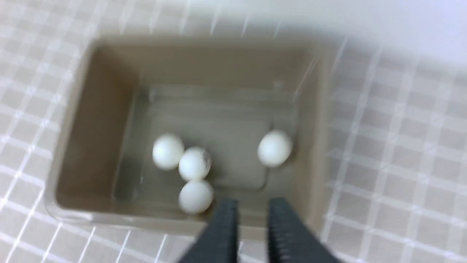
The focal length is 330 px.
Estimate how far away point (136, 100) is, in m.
0.505
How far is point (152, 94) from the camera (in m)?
0.501
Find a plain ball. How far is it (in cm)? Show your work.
Position in the image: (197, 193)
Edge pixels: (178, 197), (213, 197)
Size in pixels = 213 - 178 = 35 px
Real size: about 4.4 cm
Depth = focal length * real size / size in pixels = 330 * 4.4 / 35 = 41.5 cm
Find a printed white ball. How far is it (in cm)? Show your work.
Position in the image: (274, 148)
Edge pixels: (261, 162), (287, 135)
Size in pixels = sqrt((287 - 261)^2 + (162 - 135)^2) = 37 px
Real size: about 5.0 cm
Depth = focal length * real size / size in pixels = 330 * 5.0 / 37 = 44.6 cm
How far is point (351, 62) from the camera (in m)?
0.488
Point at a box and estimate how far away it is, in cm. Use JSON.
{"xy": [214, 90], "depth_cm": 48.8}
